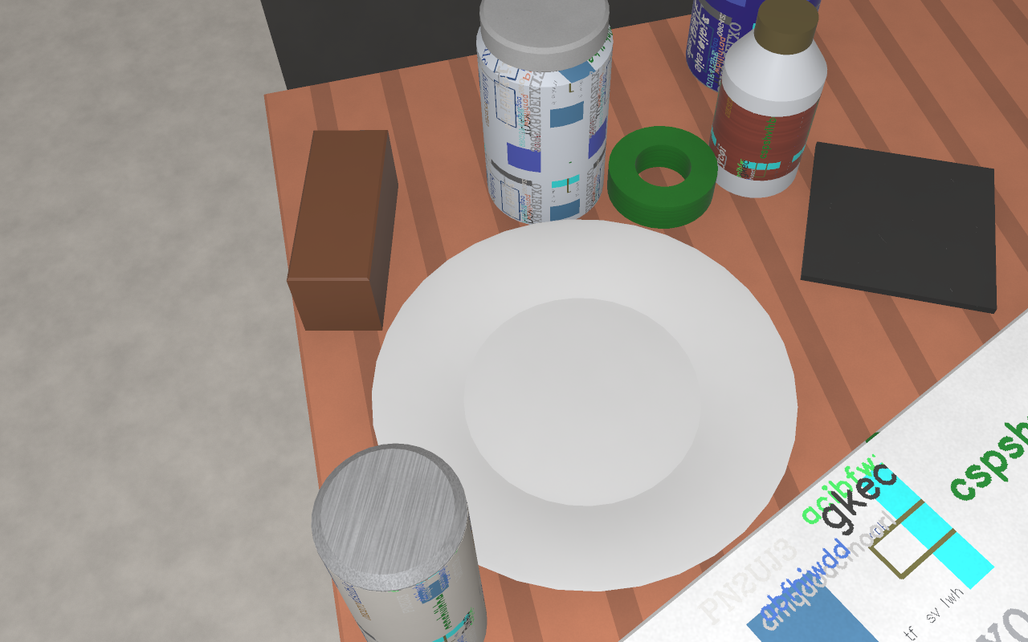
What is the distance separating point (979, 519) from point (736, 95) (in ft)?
1.133

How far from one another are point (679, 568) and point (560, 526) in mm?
57

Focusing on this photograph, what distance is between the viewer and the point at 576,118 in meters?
0.494

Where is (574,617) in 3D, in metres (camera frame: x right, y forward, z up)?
(0.027, 0.444, -0.133)

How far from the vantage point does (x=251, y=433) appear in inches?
55.44

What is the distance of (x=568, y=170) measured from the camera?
0.524 m

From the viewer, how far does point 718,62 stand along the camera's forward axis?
599 millimetres

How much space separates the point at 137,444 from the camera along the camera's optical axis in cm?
140.4

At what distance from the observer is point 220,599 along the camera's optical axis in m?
1.278

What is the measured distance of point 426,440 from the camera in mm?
482

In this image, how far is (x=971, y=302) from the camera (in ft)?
1.722

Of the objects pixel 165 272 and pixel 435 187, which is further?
pixel 165 272

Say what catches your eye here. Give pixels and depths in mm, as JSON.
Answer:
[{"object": "jar", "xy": [544, 104], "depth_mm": 482}, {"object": "tile", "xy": [902, 227], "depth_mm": 554}]

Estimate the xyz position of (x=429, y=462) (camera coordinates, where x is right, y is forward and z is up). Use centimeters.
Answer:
(-2.9, 34.1, -4.9)

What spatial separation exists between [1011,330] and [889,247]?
0.316 metres

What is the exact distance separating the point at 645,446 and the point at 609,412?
0.025m

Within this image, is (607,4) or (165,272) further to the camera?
(165,272)

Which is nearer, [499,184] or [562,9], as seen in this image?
[562,9]
